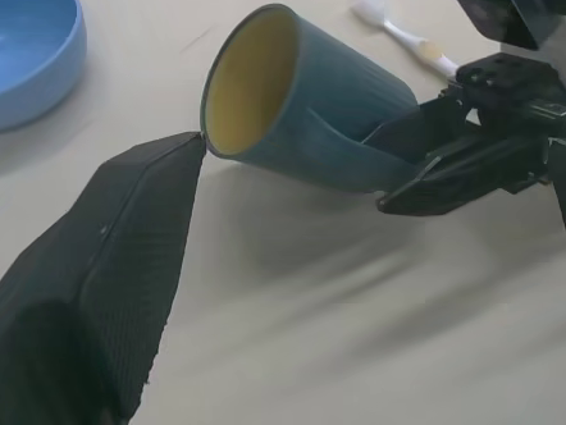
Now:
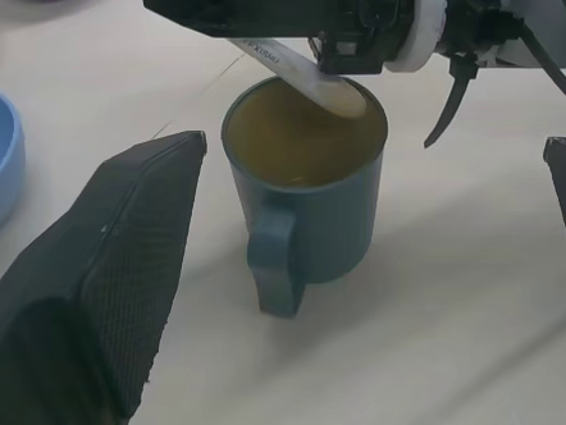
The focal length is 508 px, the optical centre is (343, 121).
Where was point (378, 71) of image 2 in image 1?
moved
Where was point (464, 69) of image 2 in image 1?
moved
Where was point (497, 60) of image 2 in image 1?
moved
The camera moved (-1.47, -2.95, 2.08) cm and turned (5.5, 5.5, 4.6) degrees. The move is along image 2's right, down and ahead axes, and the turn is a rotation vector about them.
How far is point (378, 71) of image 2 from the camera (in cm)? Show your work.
Same point in image 1: it moved, so can't triangulate
Depth ≈ 22.8 cm
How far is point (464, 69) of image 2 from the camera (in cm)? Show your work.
Same point in image 1: it moved, so can't triangulate
Depth ≈ 24.4 cm
